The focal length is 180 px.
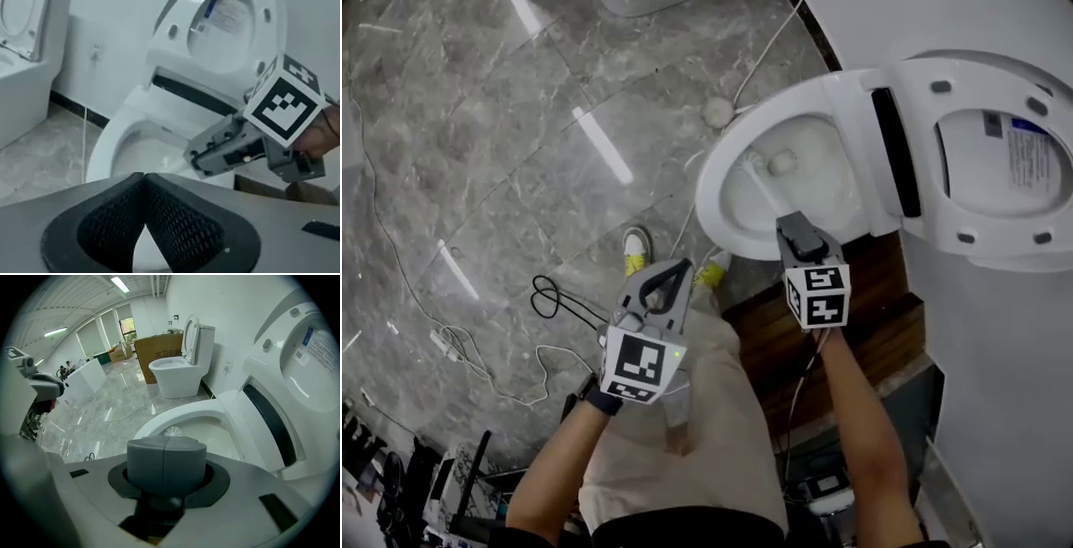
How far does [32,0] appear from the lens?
0.42 metres

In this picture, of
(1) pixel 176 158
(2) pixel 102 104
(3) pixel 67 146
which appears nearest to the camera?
(1) pixel 176 158

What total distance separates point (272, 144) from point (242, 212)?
0.16 m

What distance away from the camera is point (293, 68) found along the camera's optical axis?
175 millimetres

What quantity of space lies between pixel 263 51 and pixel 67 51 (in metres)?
0.93

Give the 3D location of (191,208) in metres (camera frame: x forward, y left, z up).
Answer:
(0.083, -0.010, -0.032)

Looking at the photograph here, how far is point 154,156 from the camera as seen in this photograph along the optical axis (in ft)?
2.22

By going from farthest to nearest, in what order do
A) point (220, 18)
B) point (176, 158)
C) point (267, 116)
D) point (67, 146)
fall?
point (67, 146)
point (176, 158)
point (220, 18)
point (267, 116)

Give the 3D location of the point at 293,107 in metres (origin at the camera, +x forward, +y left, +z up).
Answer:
(0.174, -0.129, 0.023)

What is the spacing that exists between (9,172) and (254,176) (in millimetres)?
1218

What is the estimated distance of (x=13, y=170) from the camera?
626 mm

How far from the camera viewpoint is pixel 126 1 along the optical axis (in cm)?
60.3

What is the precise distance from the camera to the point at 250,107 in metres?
0.19

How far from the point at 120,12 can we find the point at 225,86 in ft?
1.82

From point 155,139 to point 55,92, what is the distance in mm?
772

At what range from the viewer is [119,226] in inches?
3.64

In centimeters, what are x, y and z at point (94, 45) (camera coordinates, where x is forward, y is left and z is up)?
(74.4, 36.9, 43.4)

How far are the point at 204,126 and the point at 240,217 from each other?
20.73 inches

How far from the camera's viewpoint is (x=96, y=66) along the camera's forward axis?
0.81 meters

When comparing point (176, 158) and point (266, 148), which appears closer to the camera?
point (266, 148)

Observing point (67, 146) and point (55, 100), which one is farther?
point (55, 100)

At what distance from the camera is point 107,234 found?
8.4 cm

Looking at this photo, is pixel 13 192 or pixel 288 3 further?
pixel 13 192
